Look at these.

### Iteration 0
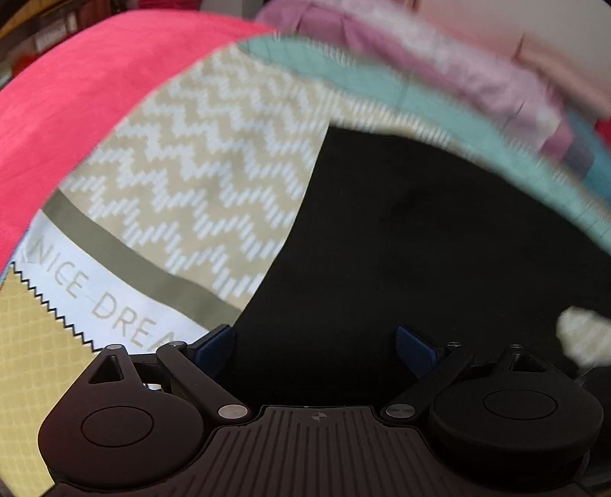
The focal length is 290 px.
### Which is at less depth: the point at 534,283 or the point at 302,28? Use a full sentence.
Comparing the point at 534,283 and the point at 302,28, the smaller distance from the camera belongs to the point at 534,283.

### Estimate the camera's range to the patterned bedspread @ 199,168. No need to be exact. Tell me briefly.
The depth at the patterned bedspread @ 199,168 is 209 mm.

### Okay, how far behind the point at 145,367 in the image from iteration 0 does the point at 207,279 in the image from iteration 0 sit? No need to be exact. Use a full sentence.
The point at 207,279 in the image from iteration 0 is farther from the camera than the point at 145,367 in the image from iteration 0 by 91 mm.


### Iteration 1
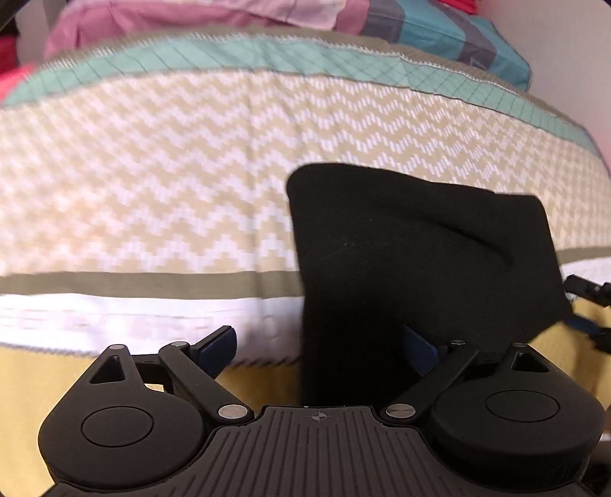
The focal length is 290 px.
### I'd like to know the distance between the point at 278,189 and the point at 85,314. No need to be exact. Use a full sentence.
From the point at 278,189 to the point at 85,314 it is 208 mm.

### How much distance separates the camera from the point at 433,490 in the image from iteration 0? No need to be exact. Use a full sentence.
As far as I can tell, the point at 433,490 in the image from iteration 0 is 36 mm from the camera.

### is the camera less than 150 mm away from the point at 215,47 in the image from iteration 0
No.

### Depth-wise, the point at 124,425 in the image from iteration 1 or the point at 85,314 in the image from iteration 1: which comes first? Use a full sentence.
The nearer to the camera, of the point at 124,425 in the image from iteration 1 and the point at 85,314 in the image from iteration 1, is the point at 124,425 in the image from iteration 1.

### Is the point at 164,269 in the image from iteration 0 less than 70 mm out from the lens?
No.

